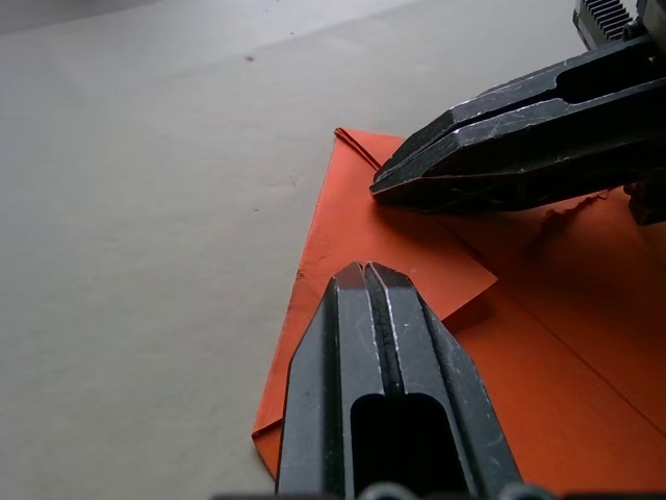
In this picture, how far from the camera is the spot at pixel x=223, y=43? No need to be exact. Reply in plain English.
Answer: The spot at pixel x=223, y=43 is at a depth of 17 centimetres.
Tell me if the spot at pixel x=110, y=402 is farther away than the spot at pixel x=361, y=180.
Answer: No.
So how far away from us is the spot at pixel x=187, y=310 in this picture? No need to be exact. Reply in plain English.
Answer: The range from the camera to the spot at pixel x=187, y=310 is 10 centimetres.
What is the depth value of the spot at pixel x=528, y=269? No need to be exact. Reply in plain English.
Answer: By my estimate, the spot at pixel x=528, y=269 is 11 centimetres from the camera.
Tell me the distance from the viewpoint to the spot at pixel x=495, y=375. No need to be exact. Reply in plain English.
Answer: The spot at pixel x=495, y=375 is at a depth of 10 centimetres.
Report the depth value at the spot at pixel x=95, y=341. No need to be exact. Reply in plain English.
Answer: The spot at pixel x=95, y=341 appears at a camera distance of 9 centimetres.
